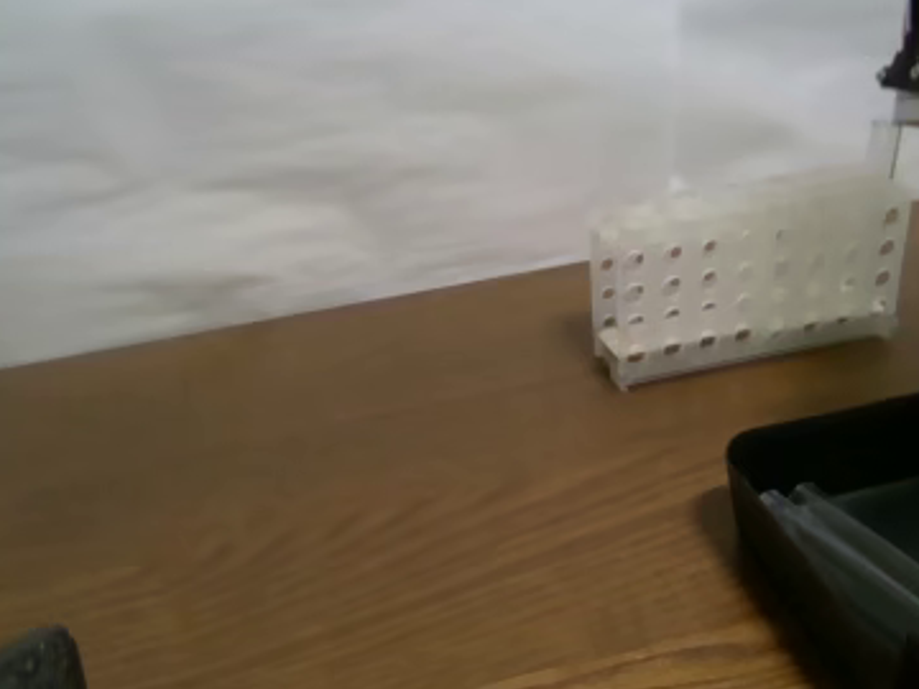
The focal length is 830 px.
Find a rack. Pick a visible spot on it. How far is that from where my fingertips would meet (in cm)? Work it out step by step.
Where the fingertips would meet: at (482, 681), depth: about 9.6 cm
Rack: at (751, 276), depth: about 47.7 cm
Forward = object depth - fingertip depth = 47.7 - 9.6 = 38.1 cm
Right of the fingertips: about 15.7 cm
Down from the fingertips: about -9.2 cm
Straight-line distance = sqrt(forward^2 + right^2 + down^2) = sqrt(38.1^2 + 15.7^2 + (-9.2)^2) = 42.2 cm
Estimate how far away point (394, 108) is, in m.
0.580
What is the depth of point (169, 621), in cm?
36.0
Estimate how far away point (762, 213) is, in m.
0.462
